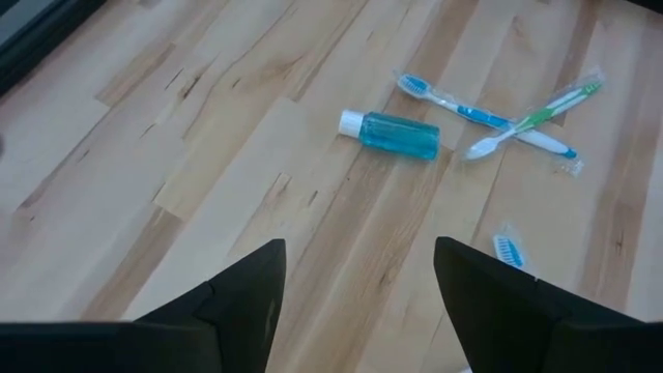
Q: Please determine how far apart the small blue bottle located at (x=393, y=133) and point (x=379, y=292) are. In millimetres, please.
A: 138
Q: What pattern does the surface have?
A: Wood grain in light and darker strips
Q: Which has the lower depth value, point (x=192, y=37) or point (x=379, y=292)?
A: point (x=379, y=292)
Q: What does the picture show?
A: A robot's or hand-held gripper's dark fingers are over a wooden surface with a small bottle of blue liquid and some wrapped toothbrushes on it.
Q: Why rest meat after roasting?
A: Resting helps the meat hold on to its juices when it is cut.
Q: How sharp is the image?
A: Slightly soft and low resolution
